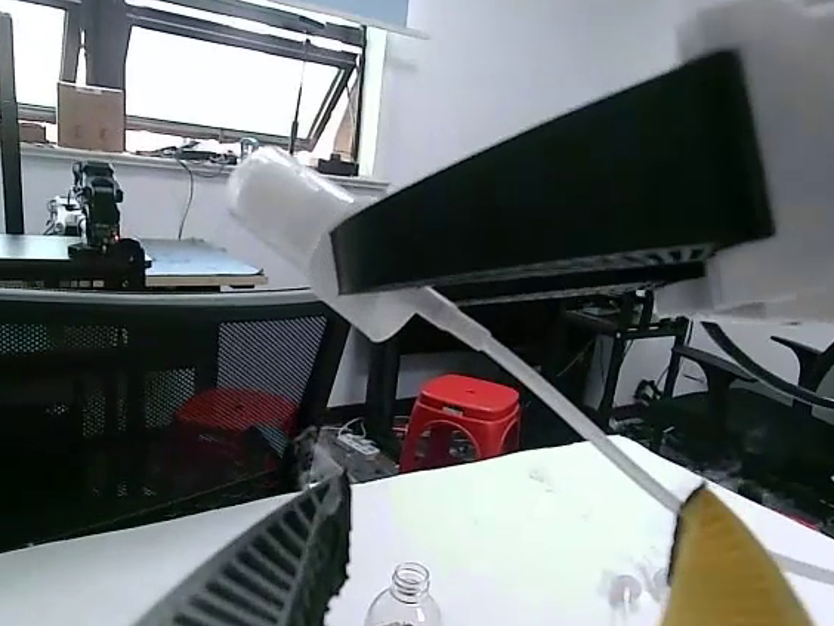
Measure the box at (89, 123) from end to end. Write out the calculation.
Actual size ≈ 15.7 cm
Endpoints: (88, 149), (92, 87)
Apparent size = sqrt((92 - 88)^2 + (149 - 87)^2) = 62 px
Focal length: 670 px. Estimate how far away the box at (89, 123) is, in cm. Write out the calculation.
Distance = focal length * actual size / apparent size = 670 * 15.7 / 62 = 169.7 cm
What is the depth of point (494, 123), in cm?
247.5
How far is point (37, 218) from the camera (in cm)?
174.4
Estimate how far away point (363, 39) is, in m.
2.216
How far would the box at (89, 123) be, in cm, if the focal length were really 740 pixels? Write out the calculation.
Distance = focal length * actual size / apparent size = 740 * 15.7 / 62 = 187.4 cm
